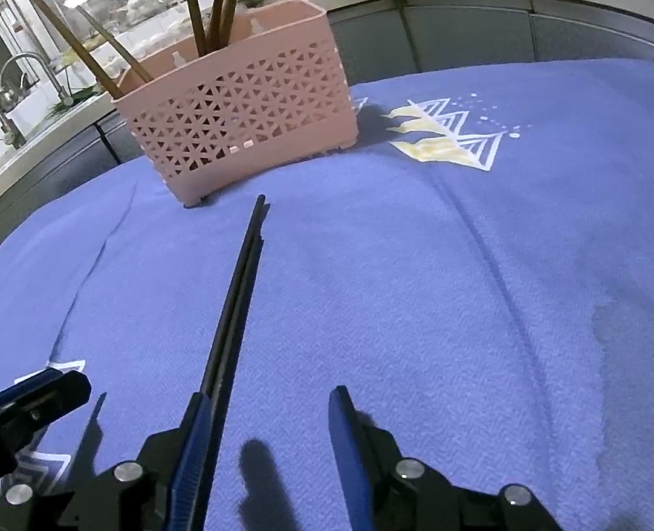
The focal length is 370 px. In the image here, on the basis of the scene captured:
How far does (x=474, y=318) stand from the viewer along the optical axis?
0.142m

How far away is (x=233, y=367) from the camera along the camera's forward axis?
0.156m

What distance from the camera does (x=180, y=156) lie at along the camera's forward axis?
24.8cm

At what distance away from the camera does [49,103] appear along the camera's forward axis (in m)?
0.873

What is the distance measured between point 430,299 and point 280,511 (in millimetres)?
102

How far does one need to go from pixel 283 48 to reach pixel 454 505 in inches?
10.00

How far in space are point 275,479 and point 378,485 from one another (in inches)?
2.37

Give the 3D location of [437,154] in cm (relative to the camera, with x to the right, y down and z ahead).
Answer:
(7.5, -7.4, 23.3)

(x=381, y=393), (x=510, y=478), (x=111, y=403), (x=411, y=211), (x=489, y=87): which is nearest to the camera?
(x=510, y=478)

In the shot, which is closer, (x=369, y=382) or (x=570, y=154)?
(x=369, y=382)

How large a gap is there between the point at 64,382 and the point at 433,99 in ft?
1.165

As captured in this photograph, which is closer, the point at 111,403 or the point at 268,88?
the point at 111,403

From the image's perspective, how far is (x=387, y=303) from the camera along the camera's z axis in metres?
0.159

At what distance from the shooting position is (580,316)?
12.6cm

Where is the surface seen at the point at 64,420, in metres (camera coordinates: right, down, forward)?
(-0.145, 0.084, 0.156)

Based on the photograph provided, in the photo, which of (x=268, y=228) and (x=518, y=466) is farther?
(x=268, y=228)

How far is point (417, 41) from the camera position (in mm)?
784

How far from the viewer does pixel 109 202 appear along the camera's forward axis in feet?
1.145

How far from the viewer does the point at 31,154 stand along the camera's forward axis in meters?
0.556

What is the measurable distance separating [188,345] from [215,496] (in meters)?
0.080

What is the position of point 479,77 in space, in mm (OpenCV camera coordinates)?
(171, -206, 343)

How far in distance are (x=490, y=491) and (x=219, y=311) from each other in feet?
0.488

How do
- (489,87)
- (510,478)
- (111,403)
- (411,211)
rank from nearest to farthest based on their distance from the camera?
(510,478) → (111,403) → (411,211) → (489,87)
